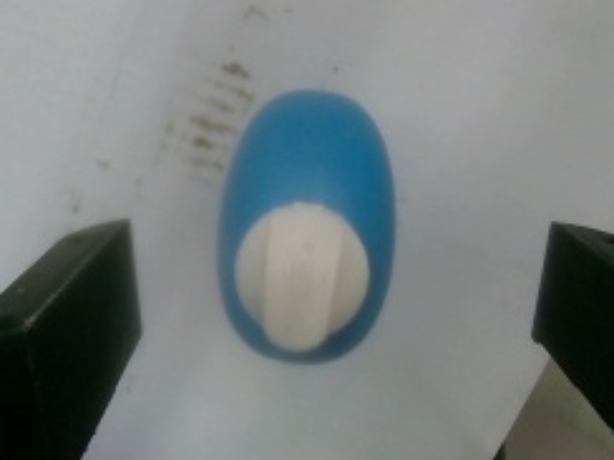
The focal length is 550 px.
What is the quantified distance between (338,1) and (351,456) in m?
0.269

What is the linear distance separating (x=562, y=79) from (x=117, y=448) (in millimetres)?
344

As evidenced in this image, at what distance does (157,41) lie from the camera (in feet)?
1.010

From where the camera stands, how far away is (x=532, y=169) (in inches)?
12.38

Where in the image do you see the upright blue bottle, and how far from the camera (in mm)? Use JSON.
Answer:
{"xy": [310, 202], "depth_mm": 140}

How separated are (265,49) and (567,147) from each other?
179mm

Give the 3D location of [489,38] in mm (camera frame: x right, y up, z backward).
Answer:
(100, 106, -306)

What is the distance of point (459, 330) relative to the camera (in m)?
0.327

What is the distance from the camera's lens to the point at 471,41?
1.004ft

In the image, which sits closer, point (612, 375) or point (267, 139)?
point (612, 375)

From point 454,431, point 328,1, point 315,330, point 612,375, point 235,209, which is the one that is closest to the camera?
point 612,375

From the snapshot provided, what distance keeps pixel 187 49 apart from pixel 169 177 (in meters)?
0.074

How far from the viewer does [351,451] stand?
337 millimetres

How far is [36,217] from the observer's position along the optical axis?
12.64 inches

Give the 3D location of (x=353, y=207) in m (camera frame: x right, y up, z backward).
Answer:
(0.012, 0.006, -0.146)

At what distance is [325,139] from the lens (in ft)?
0.509

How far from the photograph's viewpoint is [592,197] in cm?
31.6
